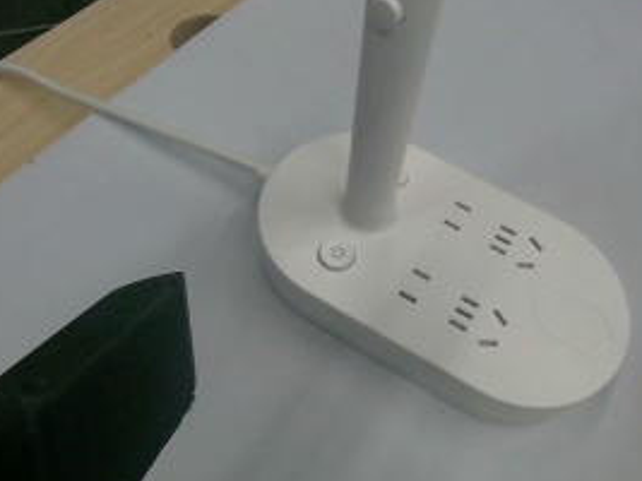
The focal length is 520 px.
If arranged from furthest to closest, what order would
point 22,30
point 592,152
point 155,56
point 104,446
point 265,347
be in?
point 22,30 > point 155,56 > point 592,152 > point 265,347 > point 104,446

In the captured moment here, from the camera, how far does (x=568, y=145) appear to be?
308 mm

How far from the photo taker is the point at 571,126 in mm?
317

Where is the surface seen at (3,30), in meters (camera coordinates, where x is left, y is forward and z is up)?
(0.775, 1.393, 0.517)

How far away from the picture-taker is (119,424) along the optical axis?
0.238 feet

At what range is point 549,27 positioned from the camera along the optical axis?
0.36 m

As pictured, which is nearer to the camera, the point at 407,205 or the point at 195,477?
the point at 195,477

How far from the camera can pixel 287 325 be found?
0.25m

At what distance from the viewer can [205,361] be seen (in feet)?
0.78

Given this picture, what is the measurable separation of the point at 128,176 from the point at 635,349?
0.28 m

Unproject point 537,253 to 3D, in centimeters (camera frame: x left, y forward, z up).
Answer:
(-10.1, 23.3, -0.6)

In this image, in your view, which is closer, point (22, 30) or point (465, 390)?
point (465, 390)

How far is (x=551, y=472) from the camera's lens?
212 mm

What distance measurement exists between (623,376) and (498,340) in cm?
7.8

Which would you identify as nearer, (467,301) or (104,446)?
(104,446)

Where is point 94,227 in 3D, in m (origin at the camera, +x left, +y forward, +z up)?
(0.111, 0.273, 0.006)

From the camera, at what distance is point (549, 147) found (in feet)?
1.01

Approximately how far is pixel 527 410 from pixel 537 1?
31.7 centimetres

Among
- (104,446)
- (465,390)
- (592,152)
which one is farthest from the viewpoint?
(592,152)

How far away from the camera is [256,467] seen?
0.21 meters

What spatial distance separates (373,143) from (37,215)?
0.597 ft

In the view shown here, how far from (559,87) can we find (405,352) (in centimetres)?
22.7

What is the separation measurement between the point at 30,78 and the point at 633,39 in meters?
0.41
